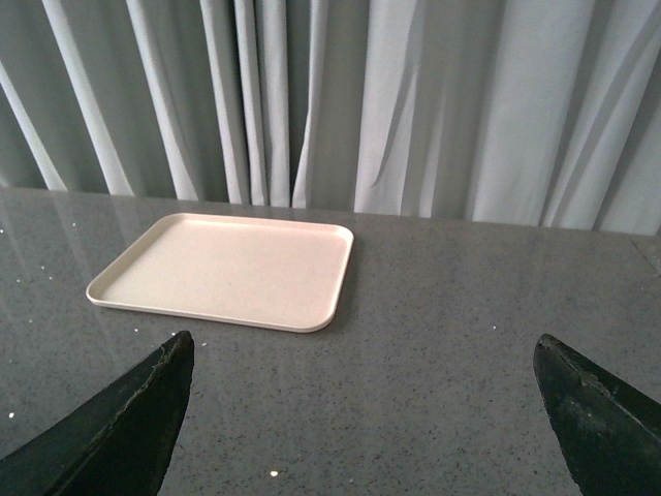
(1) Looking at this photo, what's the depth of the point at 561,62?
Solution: Roughly 48.9 centimetres.
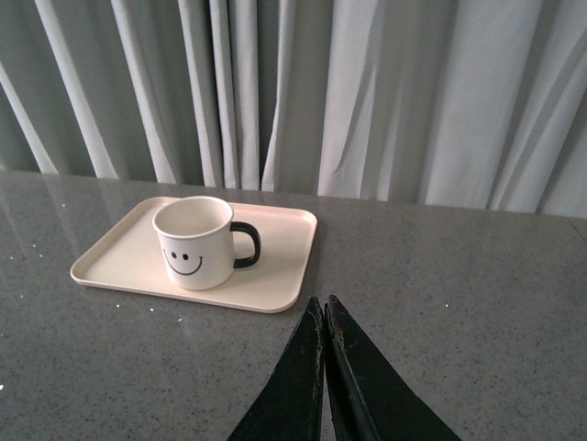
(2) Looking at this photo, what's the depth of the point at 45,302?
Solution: Roughly 44.1 centimetres.
